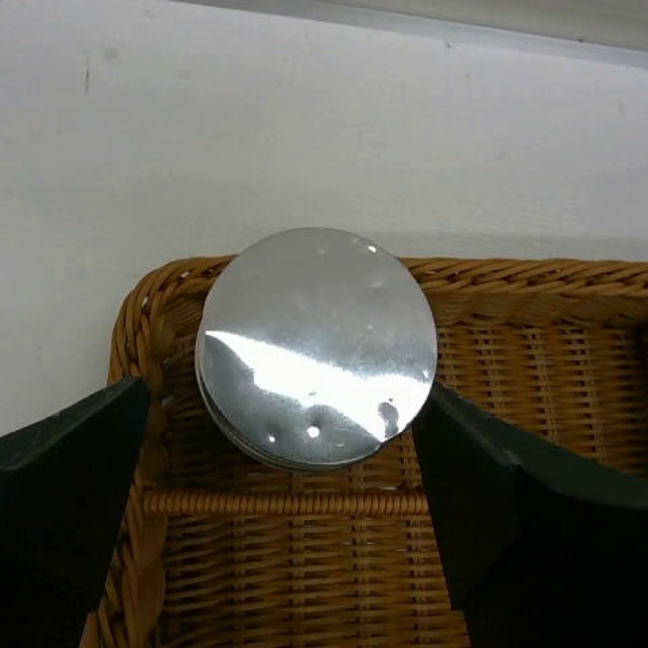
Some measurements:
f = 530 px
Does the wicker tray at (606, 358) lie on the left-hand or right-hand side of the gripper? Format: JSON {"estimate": "right"}
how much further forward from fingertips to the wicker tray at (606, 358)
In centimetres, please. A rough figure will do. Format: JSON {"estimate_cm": 9}
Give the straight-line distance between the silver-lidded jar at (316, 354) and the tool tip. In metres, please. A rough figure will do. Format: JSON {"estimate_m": 0.03}
